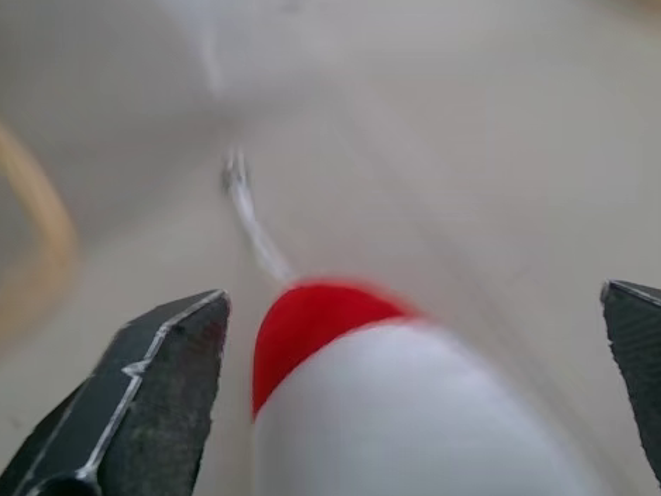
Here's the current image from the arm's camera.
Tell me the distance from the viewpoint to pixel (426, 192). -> Around 17.9 centimetres
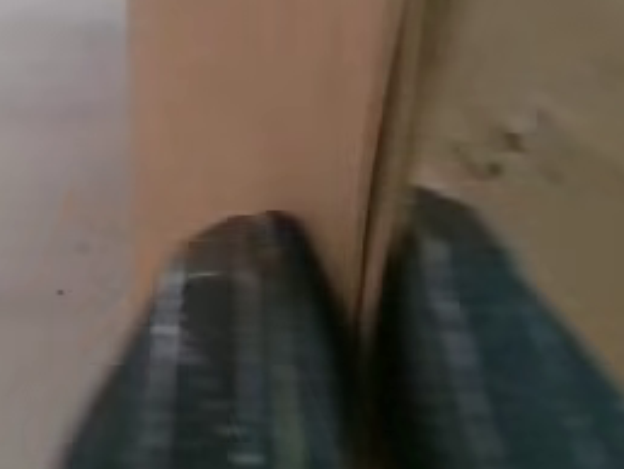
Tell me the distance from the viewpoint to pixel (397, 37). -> Around 7.3 centimetres
